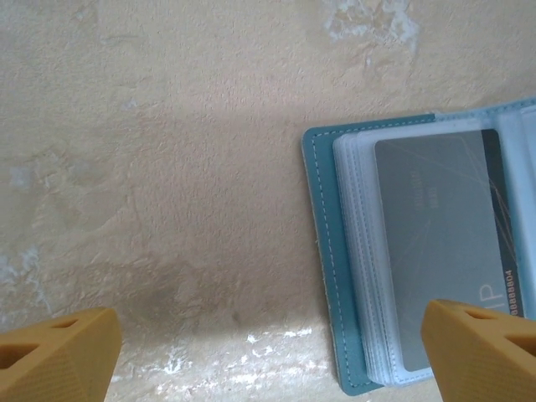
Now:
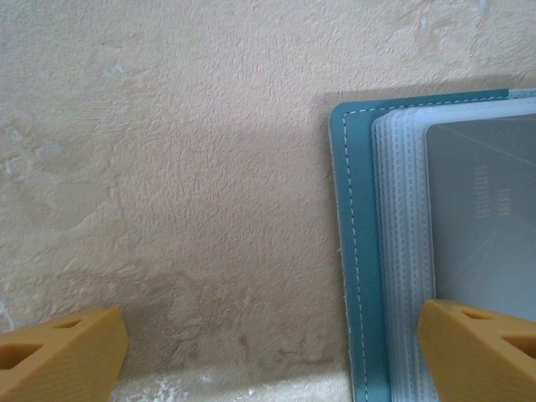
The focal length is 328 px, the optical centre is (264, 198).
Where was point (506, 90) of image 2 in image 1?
[432, 114]
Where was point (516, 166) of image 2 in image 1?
[442, 170]
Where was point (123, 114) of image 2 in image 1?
[137, 138]
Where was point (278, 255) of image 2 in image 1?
[262, 246]
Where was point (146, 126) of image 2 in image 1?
[155, 147]
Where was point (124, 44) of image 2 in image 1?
[137, 85]
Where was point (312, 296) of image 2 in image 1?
[291, 279]
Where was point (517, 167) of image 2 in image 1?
[442, 170]
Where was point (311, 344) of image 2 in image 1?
[291, 319]
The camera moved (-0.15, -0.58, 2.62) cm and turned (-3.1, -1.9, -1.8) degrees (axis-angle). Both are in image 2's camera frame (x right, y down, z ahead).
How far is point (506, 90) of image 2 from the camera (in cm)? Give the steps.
In image 1: (432, 114)
Lens distortion: small
With the camera's turn undone = (432, 114) rotated by (3.1, 1.9, 1.8) degrees = (452, 99)
Shift in x = 452 - 506 = -54 px
Pixels from centre = 452 - 264 = 188 px
Depth = (focal length * move right - pixels from centre * move ahead) / shift = (328 * (-0.15) - 188 * 2.62) / (-54) = (-49.2 - 492.56) / (-54) = -541.76 / (-54) = 10.0 cm
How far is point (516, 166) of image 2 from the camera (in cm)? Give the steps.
In image 1: (442, 170)
Lens distortion: small
With the camera's turn undone = (442, 170) rotated by (3.1, 1.9, 1.8) degrees = (459, 157)
Shift in x = 459 - 516 = -57 px
Pixels from centre = 459 - 264 = 195 px
Depth = (focal length * move right - pixels from centre * move ahead) / shift = (328 * (-0.15) - 195 * 2.62) / (-57) = (-49.2 - 510.9) / (-57) = -560.1 / (-57) = 9.8 cm
